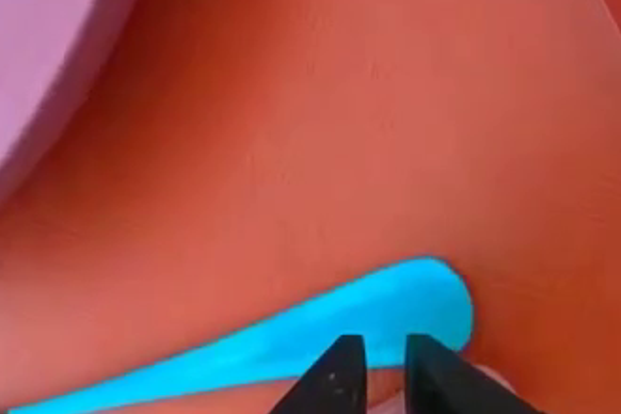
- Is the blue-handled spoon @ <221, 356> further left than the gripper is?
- Yes
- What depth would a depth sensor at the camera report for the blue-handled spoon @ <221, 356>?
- Approx. 5.3 inches
